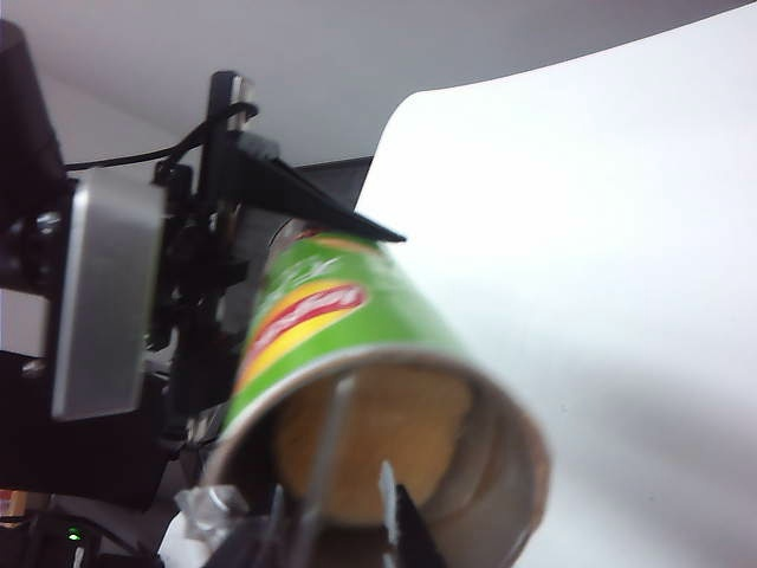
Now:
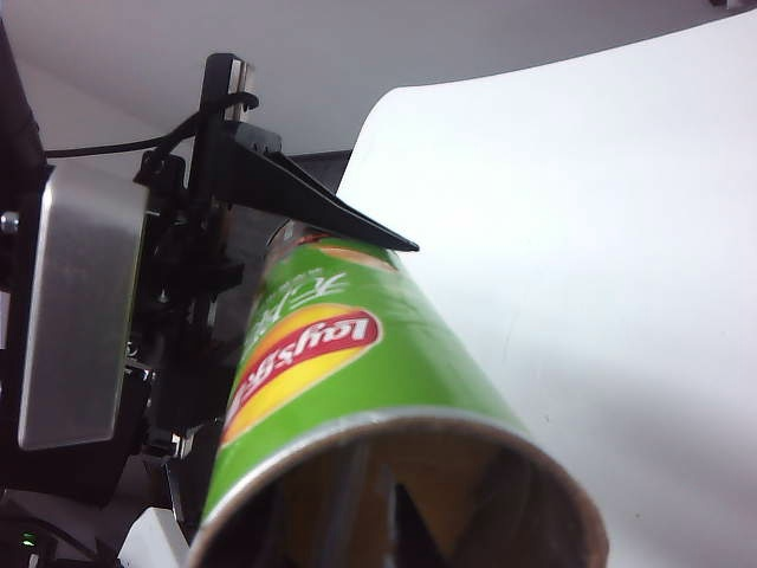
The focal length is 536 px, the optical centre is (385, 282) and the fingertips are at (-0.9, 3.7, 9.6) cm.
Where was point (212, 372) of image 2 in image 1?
[221, 360]
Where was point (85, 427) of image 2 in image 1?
[112, 398]
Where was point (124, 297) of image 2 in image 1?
[144, 281]
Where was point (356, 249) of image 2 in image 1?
[349, 240]
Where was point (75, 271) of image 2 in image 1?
[104, 261]
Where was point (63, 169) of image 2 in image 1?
[94, 173]
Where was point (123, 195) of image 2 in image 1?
[143, 195]
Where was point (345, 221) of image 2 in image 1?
[339, 217]
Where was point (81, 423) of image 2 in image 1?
[108, 394]
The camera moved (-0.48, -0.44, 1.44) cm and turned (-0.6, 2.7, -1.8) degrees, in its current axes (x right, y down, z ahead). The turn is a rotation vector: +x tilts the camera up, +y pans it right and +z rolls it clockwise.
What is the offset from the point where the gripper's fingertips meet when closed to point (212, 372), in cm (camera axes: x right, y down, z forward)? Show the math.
Same point in image 1: (221, 360)
Lens distortion: too large to triangulate
Estimated depth ≈ 22.3 cm
Right of the camera = (x - centre x) * depth / focal length = (212 - 385) * 22.3 / 536 = -7.2 cm
Down from the camera = (y - centre y) * depth / focal length = (372 - 282) * 22.3 / 536 = 3.7 cm
From the fingertips = (right, down, depth) - fingertips = (-7.2, 3.7, 22.3) - (-0.9, 3.7, 9.6) = (-6.3, 0.0, 12.7) cm
If I closed now, would that point be between the fingertips? no
